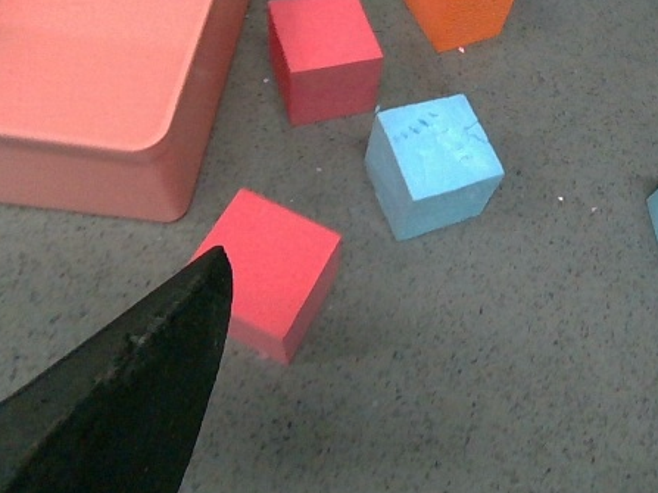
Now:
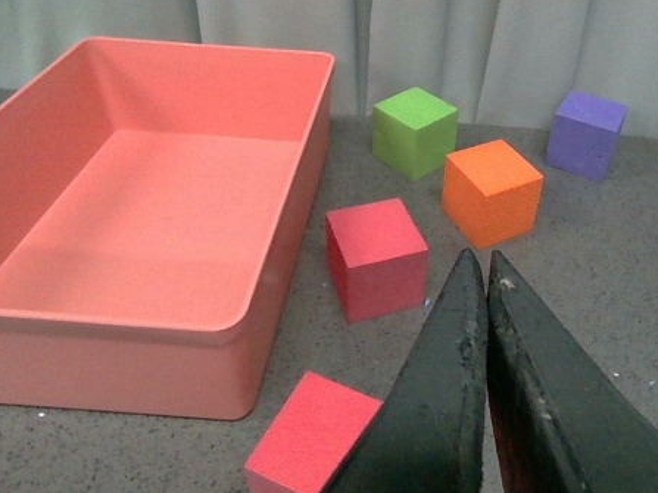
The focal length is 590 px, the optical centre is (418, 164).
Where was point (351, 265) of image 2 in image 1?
[294, 69]
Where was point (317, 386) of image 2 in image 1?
[252, 205]
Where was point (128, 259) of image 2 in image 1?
[38, 33]
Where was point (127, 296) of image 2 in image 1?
[40, 78]
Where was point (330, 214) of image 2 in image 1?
[273, 4]
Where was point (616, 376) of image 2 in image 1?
[560, 200]
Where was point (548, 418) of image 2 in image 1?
on the gripper
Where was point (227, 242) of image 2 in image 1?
[155, 20]
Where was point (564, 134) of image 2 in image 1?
out of view
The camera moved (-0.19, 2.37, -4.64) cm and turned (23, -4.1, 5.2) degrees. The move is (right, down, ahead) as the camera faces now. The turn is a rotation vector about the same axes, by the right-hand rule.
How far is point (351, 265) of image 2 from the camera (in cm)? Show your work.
Match in image 1: (294, 69)
Lens distortion: small
With the camera's turn undone = (294, 69) rotated by (-23, 4.1, -5.2) degrees = (339, 319)
Shift in y = 319 - 265 = 54 px
Pixels from centre = 319 - 164 = 155 px
Depth = (focal length * move down - pixels from centre * move ahead) / shift = (590 * 2.37 - 155 * (-4.64)) / 54 = (1398.3 - (-719.2)) / 54 = 2117.5 / 54 = 39.2 cm
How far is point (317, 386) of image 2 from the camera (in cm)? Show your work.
Match in image 1: (252, 205)
Lens distortion: small
With the camera's turn undone = (252, 205) rotated by (-23, 4.1, -5.2) degrees = (296, 476)
Shift in y = 476 - 386 = 90 px
Pixels from centre = 476 - 164 = 312 px
Depth = (focal length * move down - pixels from centre * move ahead) / shift = (590 * 2.37 - 312 * (-4.64)) / 90 = (1398.3 - (-1447.68)) / 90 = 2845.98 / 90 = 31.6 cm
